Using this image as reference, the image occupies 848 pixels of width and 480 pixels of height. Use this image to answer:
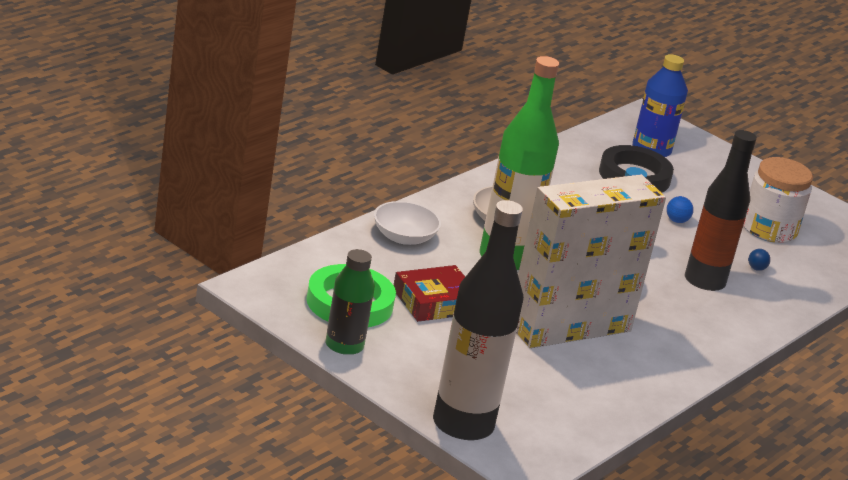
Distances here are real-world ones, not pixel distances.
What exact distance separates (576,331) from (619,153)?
519 millimetres

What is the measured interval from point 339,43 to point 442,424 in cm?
274.2

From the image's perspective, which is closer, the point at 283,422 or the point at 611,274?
the point at 611,274

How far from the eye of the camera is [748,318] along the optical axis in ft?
8.465

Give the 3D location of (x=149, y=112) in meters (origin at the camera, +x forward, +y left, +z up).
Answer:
(4.392, 0.640, 0.297)

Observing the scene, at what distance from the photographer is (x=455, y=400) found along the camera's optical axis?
221.6cm

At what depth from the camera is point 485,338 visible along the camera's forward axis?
2.165 metres

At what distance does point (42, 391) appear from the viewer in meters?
3.421

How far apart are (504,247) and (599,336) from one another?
39.5 centimetres

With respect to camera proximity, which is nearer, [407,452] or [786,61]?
[407,452]

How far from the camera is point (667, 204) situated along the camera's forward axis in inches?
109.22

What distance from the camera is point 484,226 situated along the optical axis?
8.524 feet

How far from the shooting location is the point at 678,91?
2.898 m

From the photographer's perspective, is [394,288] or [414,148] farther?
[414,148]

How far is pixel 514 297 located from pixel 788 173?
0.748 metres

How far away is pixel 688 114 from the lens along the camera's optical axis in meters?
4.848

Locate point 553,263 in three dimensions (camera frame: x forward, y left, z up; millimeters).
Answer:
(2366, -163, -29)
